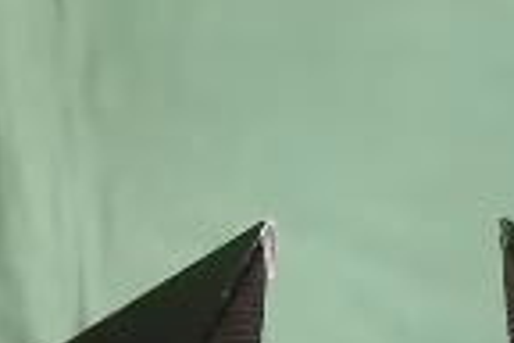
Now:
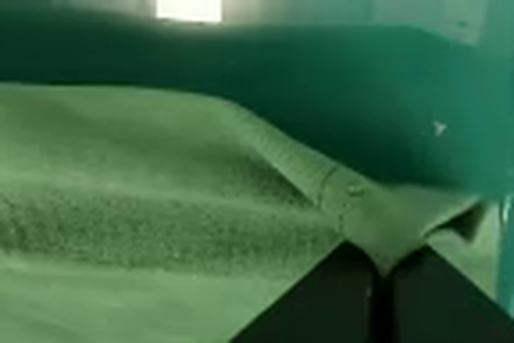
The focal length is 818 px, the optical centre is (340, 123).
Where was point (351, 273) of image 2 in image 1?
on the gripper
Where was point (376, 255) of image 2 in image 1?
on the gripper
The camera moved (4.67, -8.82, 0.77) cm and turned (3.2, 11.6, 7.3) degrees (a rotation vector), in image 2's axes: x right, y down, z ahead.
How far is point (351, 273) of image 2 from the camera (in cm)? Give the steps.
Same point in image 1: it moves with the camera, so can't triangulate
Depth ~ 14.0 cm
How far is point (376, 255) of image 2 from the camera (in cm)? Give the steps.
Same point in image 1: it moves with the camera, so can't triangulate
Depth ~ 14.9 cm
